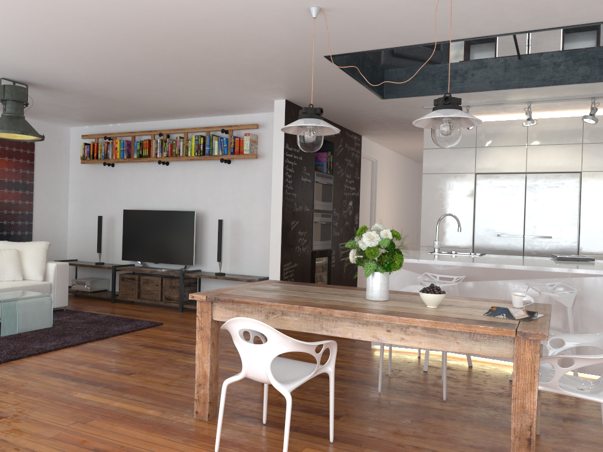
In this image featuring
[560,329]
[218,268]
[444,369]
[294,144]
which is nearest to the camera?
[444,369]

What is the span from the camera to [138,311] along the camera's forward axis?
651 centimetres

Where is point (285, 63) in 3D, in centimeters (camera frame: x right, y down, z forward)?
(-14, -137, 440)

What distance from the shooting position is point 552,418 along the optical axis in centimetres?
324

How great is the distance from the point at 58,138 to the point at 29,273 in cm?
262

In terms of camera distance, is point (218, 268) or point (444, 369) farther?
point (218, 268)

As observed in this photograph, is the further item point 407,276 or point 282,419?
point 407,276

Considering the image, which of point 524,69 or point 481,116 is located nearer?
point 524,69

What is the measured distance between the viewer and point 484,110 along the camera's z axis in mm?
5968

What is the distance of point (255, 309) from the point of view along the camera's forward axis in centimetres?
291

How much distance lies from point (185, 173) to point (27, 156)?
233cm

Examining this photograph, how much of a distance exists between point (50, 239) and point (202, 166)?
272cm

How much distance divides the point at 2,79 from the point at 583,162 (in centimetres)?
618

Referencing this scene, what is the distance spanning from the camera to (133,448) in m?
2.65

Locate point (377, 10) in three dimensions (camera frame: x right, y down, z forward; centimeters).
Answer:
(48, -134, 326)

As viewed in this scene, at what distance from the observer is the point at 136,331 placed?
5367mm

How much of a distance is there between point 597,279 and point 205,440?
3.16 meters

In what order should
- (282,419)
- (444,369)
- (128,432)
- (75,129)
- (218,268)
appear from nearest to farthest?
(128,432) < (282,419) < (444,369) < (218,268) < (75,129)

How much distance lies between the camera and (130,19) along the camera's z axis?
3531 millimetres

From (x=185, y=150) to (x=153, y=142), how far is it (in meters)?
0.57

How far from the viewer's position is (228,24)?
3562 mm

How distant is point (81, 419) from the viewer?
9.85 feet

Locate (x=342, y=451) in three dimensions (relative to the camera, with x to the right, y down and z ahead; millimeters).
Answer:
(210, 1160, 2682)
